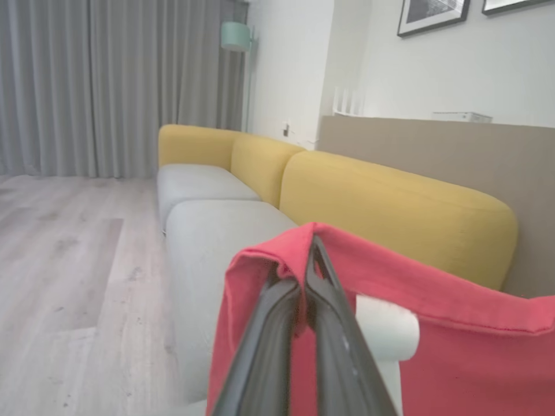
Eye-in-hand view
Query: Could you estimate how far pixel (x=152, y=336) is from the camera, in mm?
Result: 1034 millimeters
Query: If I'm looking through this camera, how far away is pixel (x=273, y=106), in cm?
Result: 260.9 centimeters
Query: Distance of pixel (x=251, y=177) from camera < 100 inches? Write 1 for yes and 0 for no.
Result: 1
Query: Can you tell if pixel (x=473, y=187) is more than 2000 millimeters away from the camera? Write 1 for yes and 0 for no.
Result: 0
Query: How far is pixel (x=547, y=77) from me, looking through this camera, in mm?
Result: 949 millimeters
